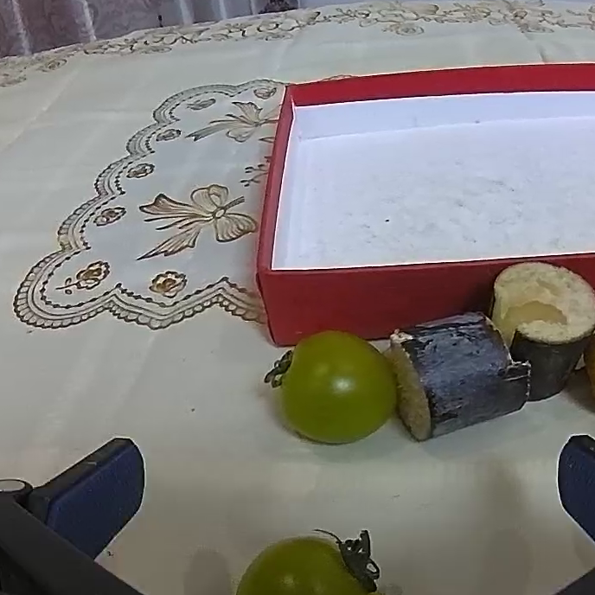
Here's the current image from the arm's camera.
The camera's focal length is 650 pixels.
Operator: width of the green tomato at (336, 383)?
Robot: About 3.5 centimetres
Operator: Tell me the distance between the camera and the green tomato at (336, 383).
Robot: About 18.8 centimetres
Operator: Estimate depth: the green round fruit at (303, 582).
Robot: About 13.4 centimetres
